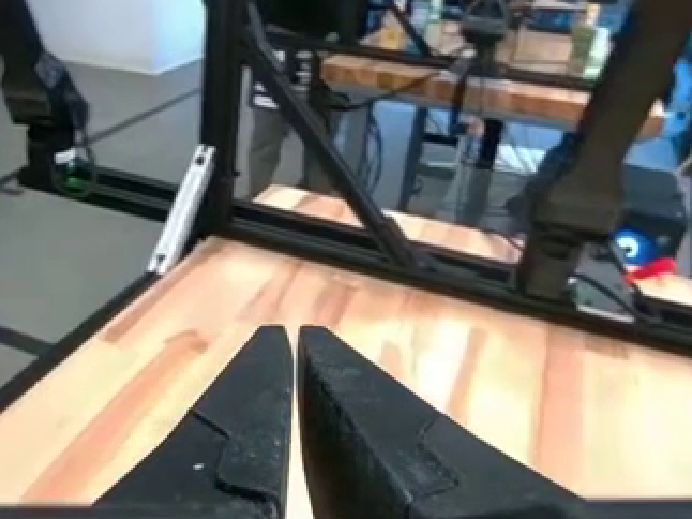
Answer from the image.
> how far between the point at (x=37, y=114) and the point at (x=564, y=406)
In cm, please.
62.7 centimeters
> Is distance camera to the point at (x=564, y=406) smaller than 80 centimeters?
Yes
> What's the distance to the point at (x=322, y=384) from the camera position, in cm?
8.6 centimeters
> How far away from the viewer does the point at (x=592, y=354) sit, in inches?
26.9 inches
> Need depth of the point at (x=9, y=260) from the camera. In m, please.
2.447 meters
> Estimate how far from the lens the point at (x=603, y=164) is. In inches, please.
24.9 inches
